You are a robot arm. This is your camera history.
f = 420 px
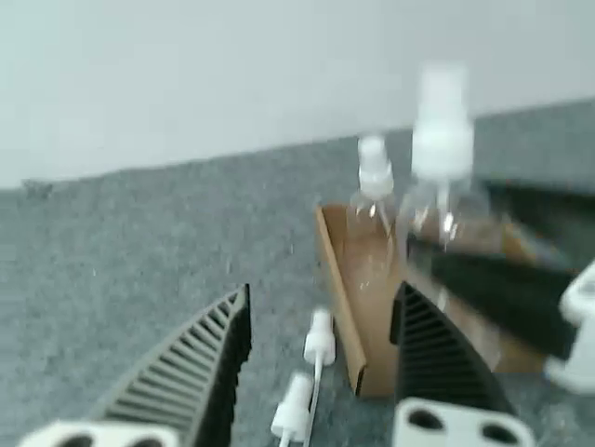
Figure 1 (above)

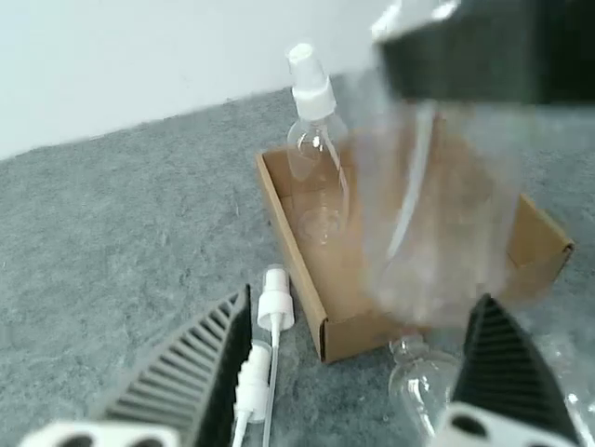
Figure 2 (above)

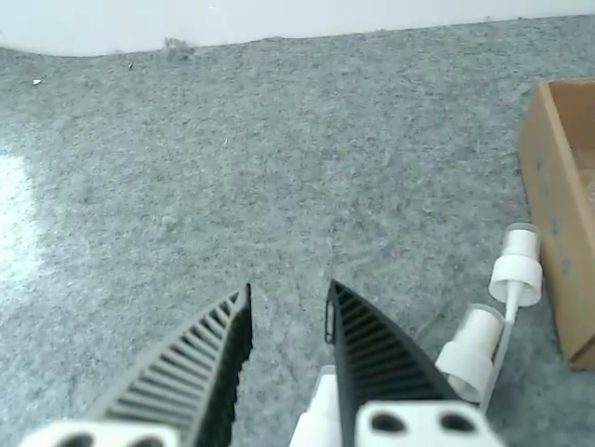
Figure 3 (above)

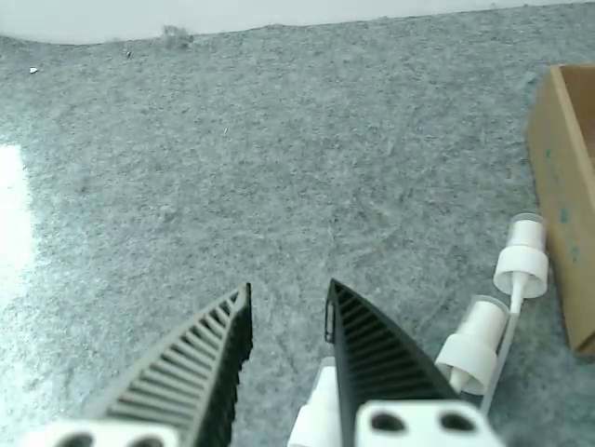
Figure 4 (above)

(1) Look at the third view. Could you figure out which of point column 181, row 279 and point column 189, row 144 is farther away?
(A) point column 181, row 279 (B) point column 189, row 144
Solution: (B)
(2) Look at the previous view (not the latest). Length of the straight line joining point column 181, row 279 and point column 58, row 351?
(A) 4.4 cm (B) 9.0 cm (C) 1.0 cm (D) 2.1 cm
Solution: (B)
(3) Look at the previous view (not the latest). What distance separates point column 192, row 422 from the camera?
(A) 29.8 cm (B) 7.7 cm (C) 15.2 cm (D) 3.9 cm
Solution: (B)
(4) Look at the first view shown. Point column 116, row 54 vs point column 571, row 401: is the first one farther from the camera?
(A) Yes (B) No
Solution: (A)
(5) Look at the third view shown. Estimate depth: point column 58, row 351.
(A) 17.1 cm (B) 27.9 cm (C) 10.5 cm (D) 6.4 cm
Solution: (B)
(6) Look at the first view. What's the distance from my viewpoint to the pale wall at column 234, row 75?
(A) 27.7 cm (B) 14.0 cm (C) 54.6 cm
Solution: (C)
